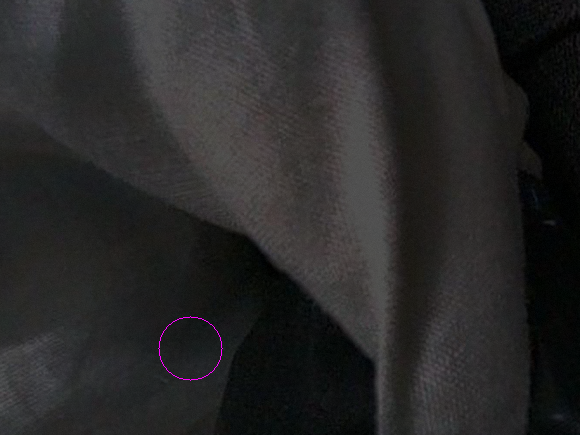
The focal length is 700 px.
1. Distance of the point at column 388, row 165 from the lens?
5.6 cm
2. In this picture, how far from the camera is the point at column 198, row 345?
8.1 cm
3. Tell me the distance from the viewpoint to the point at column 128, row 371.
8.0 cm
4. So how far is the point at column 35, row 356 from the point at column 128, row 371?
0.9 cm
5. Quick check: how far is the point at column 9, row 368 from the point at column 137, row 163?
2.8 cm
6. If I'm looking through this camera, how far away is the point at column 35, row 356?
7.8 cm
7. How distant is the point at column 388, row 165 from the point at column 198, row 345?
3.6 cm
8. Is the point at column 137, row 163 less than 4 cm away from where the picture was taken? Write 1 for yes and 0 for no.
0
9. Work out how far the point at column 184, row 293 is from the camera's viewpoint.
8.0 cm
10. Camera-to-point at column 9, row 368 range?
7.7 cm
